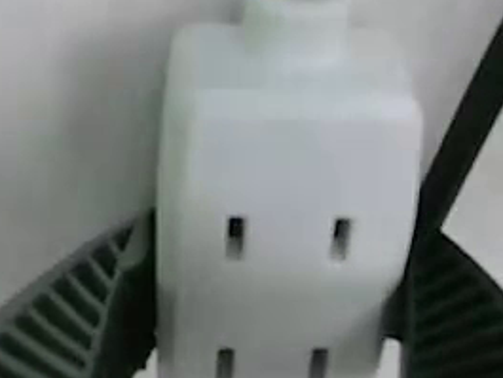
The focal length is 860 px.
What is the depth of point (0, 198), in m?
0.12
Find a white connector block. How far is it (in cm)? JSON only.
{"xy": [291, 109], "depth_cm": 9.6}
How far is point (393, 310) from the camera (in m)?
0.11
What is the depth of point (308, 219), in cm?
10.0
